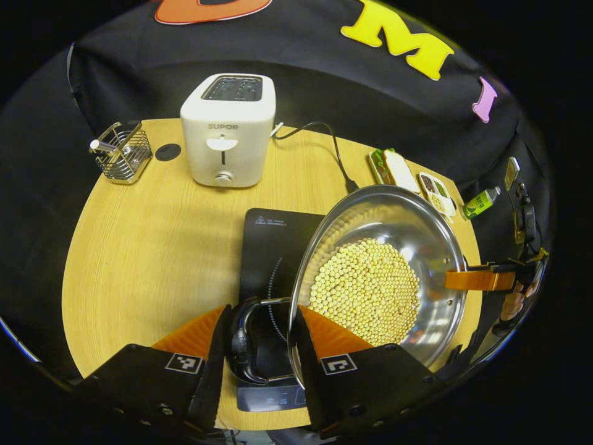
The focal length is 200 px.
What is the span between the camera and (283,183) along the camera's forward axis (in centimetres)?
36.2

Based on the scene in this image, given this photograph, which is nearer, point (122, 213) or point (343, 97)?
point (122, 213)

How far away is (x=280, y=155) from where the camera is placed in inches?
15.73

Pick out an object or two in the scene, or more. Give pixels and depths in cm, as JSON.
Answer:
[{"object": "induction cooktop", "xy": [269, 247], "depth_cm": 24.4}, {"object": "pot", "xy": [377, 278], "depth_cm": 23.5}, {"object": "counter", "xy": [152, 247], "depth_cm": 22.9}, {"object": "toaster", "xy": [228, 130], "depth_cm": 20.2}]

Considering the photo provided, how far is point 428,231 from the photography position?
0.760ft

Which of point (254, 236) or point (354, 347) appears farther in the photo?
point (254, 236)

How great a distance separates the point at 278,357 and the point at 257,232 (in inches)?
6.94

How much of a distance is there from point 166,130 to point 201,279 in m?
0.386

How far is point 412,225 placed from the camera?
0.790ft

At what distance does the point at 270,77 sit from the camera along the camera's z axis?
37.7 cm

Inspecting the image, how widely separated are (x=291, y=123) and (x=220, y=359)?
62.2cm

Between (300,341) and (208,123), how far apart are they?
0.840ft

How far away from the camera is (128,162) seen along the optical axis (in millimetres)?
228

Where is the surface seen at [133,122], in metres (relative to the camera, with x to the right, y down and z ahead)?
(-0.268, -0.202, 0.208)

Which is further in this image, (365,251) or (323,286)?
(365,251)

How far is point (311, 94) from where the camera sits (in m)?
0.443

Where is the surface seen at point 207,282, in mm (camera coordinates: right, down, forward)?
(-115, 91, 230)

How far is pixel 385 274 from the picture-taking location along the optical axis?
0.789 feet
